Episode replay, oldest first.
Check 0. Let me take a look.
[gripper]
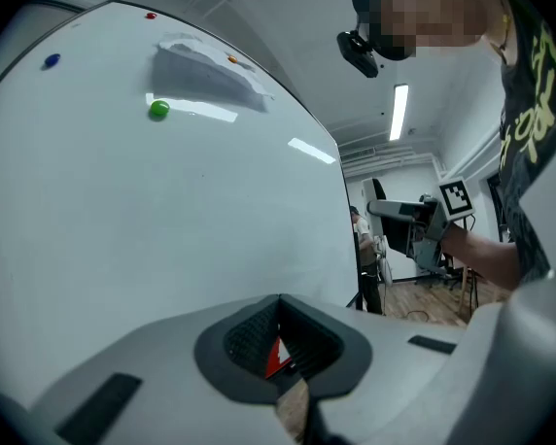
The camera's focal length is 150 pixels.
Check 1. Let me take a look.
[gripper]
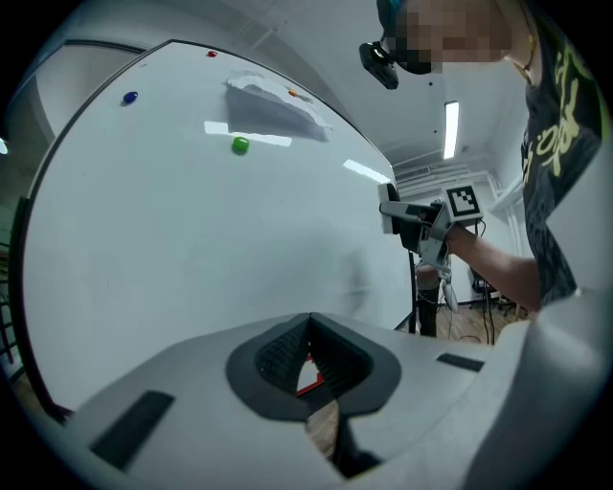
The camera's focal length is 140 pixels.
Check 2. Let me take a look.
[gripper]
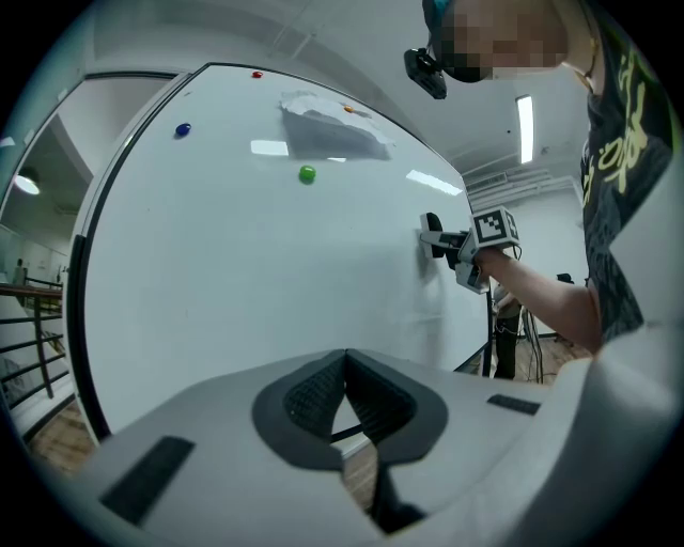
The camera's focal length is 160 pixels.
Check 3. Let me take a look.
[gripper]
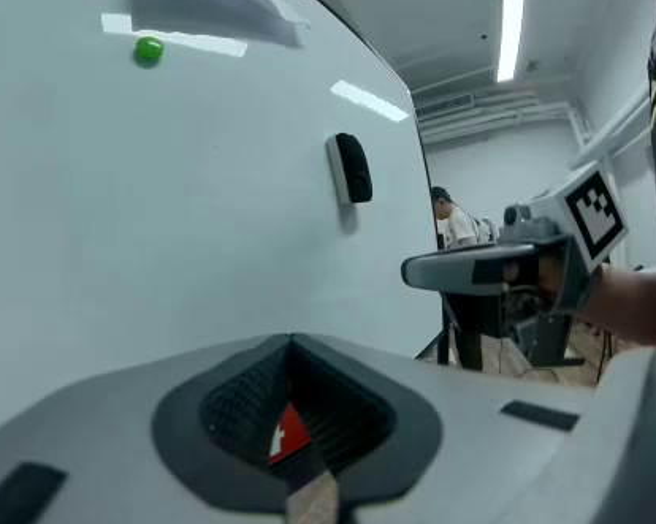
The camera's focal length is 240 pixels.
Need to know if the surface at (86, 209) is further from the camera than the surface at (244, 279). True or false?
False
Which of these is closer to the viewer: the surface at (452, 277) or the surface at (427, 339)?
The surface at (452, 277)
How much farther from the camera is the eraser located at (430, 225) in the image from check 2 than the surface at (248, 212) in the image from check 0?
10.7 cm
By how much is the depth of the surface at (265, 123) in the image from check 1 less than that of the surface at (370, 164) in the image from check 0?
308.2 cm
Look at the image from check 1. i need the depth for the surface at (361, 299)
About 34.5 cm
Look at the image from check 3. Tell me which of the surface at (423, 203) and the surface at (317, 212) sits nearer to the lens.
The surface at (317, 212)
